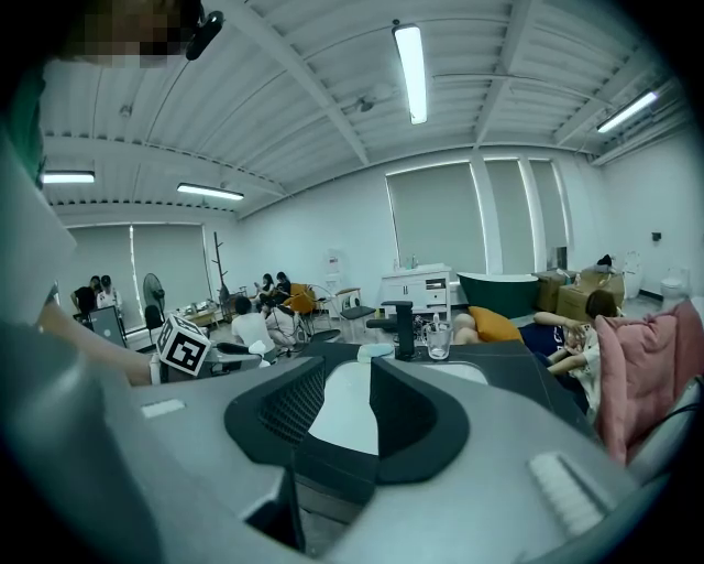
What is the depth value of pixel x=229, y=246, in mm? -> Approximately 3803 mm
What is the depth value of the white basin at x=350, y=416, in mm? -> Approximately 306 mm
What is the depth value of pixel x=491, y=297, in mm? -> Approximately 1759 mm
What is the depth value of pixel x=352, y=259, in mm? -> Approximately 3112 mm
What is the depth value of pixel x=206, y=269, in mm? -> Approximately 3393 mm
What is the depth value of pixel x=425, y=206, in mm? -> Approximately 2563 mm
